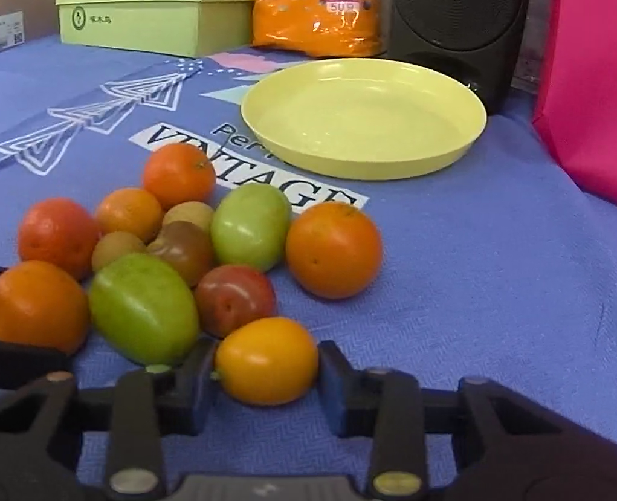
<question>Give the 3D distance separating the large green fruit at column 142, row 309 and pixel column 613, row 118.</question>
<answer>32.0cm</answer>
<question>Tell me: the empty yellow plate at column 363, row 118 or pixel column 500, row 213, which is nearer the camera?</question>
<answer>pixel column 500, row 213</answer>
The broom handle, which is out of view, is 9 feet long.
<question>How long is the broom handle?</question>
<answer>The broom handle is 9 feet long.</answer>
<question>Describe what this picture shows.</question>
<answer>A gripper is at a small fruit beside a pile of assorted fruit on a blue patterned tablecloth, with a yellow plate, a green box and other items behind.</answer>
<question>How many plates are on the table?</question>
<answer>There is one plate on the table.</answer>
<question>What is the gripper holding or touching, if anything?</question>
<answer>The gripper has a small yellow-orange fruit between its jaws.</answer>
<question>please estimate depth for the small yellow-orange fruit at column 266, row 360</question>
<answer>12.1cm</answer>
<question>Could you check which is nearer to the camera, the large green fruit at column 142, row 309 or pixel column 231, row 389?</question>
<answer>pixel column 231, row 389</answer>
